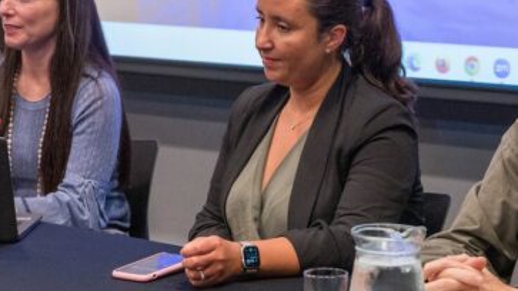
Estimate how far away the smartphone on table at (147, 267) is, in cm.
230.9
